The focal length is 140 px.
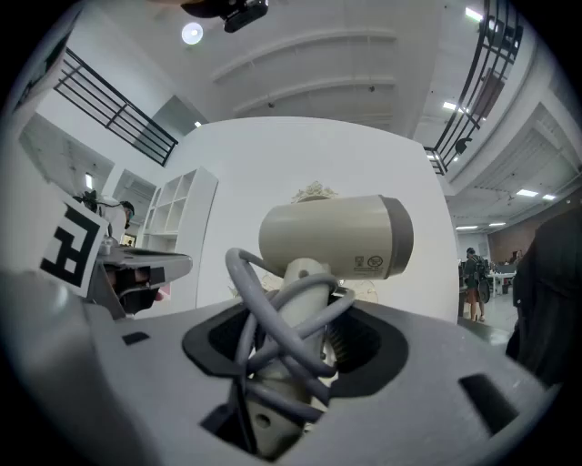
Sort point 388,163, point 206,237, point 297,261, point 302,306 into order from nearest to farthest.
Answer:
point 302,306 → point 297,261 → point 388,163 → point 206,237

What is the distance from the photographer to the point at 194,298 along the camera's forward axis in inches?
37.07

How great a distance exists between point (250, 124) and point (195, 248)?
158.8 cm

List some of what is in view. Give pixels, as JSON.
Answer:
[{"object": "grey cord", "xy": [272, 319]}]

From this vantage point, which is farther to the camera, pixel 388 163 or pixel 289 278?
pixel 388 163

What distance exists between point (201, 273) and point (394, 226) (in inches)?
51.39

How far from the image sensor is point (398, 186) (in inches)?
27.82

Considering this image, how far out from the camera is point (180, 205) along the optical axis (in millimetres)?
1071

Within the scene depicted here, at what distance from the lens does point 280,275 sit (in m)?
0.114

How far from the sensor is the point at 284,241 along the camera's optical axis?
10.6 cm

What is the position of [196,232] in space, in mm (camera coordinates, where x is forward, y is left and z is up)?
(1046, 817, -21)

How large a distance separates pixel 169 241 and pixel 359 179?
1.766 metres

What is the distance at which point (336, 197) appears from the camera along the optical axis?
29.89 inches

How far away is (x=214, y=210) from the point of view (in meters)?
1.162

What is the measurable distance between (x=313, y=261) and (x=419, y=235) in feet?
2.799

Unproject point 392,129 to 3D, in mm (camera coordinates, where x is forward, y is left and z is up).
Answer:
(2731, -2739, 2735)

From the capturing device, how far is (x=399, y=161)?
75.2cm
